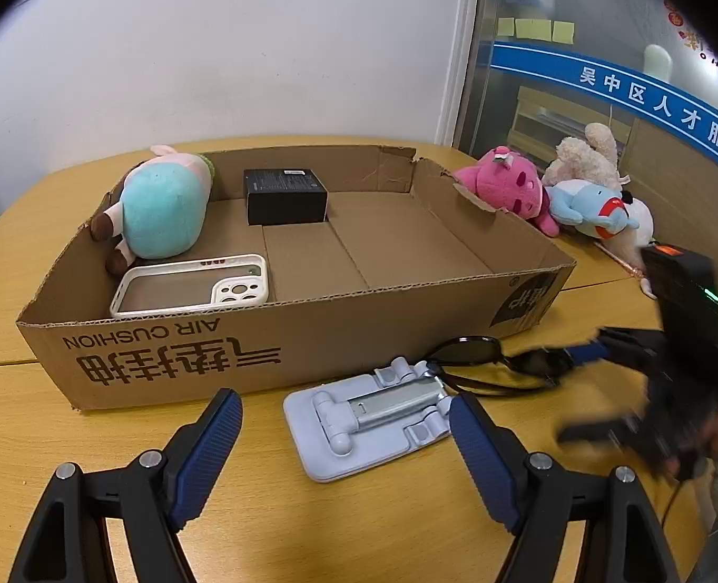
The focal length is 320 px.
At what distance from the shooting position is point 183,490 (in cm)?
5.7

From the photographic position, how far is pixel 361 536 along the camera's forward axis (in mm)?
139

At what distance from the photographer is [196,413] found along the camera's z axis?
18.3 cm

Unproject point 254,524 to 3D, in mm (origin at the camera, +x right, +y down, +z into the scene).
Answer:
(-56, 126, 135)

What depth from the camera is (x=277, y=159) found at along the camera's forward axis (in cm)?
42.5

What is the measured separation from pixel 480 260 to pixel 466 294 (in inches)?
7.98

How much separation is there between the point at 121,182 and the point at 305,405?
315 millimetres

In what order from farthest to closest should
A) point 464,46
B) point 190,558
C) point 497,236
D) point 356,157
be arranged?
point 464,46 → point 356,157 → point 497,236 → point 190,558

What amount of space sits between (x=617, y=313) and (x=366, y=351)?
39.0 cm

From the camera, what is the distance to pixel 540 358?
23.5 cm

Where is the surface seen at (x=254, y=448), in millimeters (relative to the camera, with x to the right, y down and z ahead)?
(-63, 95, 172)

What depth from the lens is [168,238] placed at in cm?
26.6

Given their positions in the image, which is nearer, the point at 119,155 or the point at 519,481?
the point at 519,481

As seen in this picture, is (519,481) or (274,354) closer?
(519,481)

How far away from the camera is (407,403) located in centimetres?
19.4

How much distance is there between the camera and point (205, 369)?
16.8cm

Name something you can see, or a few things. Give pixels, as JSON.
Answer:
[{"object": "counter", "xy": [1, 278]}]

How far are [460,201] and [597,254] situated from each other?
347 mm
